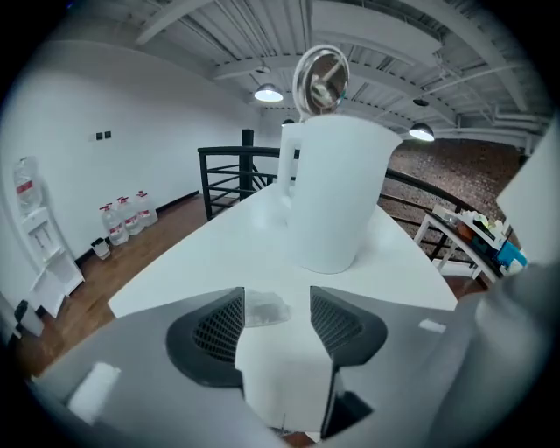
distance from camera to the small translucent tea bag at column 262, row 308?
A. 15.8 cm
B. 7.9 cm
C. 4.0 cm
A. 15.8 cm
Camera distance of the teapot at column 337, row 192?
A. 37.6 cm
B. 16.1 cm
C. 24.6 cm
B. 16.1 cm
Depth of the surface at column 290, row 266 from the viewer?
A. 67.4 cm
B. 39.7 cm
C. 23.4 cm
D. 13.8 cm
C. 23.4 cm
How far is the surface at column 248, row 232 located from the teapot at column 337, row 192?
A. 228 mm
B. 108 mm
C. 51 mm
A. 228 mm
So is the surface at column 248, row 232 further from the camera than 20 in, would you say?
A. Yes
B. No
B. No
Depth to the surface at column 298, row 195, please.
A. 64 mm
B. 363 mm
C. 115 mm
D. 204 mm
D. 204 mm
